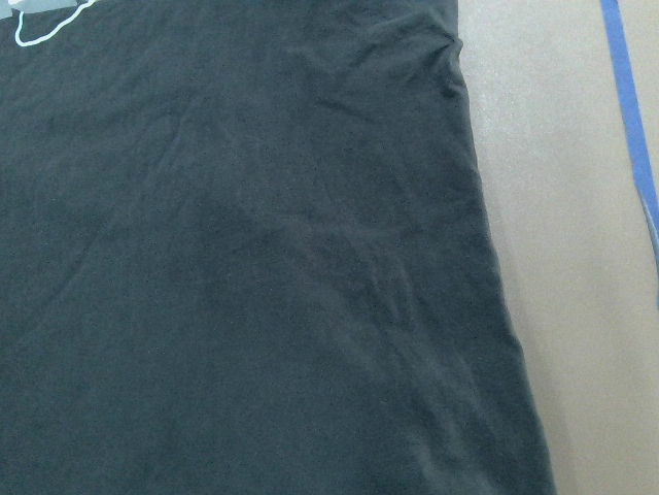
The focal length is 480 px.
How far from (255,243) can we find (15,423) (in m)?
0.167

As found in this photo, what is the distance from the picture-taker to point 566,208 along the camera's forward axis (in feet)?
0.842

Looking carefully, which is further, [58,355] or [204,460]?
[58,355]

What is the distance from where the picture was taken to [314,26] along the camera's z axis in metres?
0.313

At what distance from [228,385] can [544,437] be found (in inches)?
6.20

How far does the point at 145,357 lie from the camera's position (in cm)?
26.5

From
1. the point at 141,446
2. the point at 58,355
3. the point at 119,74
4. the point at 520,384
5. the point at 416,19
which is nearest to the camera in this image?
the point at 520,384

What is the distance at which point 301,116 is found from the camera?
0.295 meters

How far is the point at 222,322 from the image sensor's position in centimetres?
26.4

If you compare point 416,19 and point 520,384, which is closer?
point 520,384

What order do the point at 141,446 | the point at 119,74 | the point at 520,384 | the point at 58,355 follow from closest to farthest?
the point at 520,384
the point at 141,446
the point at 58,355
the point at 119,74

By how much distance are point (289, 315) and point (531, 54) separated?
8.31 inches

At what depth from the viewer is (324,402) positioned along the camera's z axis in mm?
241

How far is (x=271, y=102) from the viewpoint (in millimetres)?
301

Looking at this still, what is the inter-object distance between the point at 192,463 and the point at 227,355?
0.057 meters

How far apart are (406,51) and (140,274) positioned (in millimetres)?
211

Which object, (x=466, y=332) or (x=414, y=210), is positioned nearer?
(x=466, y=332)

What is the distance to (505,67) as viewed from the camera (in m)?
0.286

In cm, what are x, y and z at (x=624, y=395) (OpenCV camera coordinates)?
(14.1, 7.1, 22.7)

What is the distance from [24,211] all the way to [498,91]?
1.000ft

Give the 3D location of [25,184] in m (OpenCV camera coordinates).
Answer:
(-0.200, -0.040, 0.310)

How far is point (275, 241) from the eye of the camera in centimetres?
27.2

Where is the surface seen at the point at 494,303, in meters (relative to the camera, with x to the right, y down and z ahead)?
(0.083, 0.029, 0.242)
